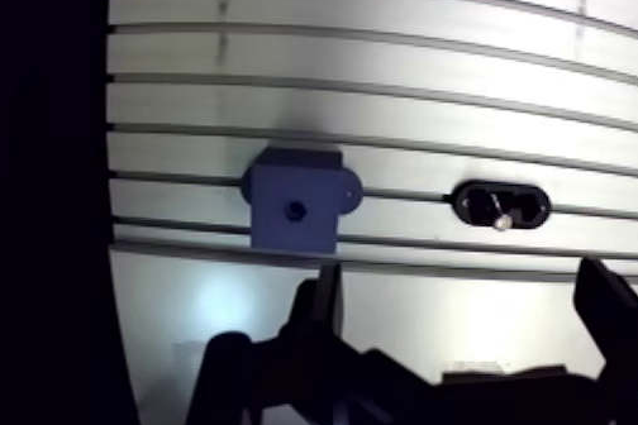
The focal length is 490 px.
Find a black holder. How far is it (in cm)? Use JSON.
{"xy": [533, 205], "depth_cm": 45.8}
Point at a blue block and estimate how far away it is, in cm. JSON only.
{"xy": [268, 224], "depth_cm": 40.6}
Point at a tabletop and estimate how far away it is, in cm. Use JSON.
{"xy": [475, 75], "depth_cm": 44.2}
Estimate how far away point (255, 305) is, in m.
0.494
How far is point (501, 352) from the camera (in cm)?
53.4
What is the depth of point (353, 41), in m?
0.425
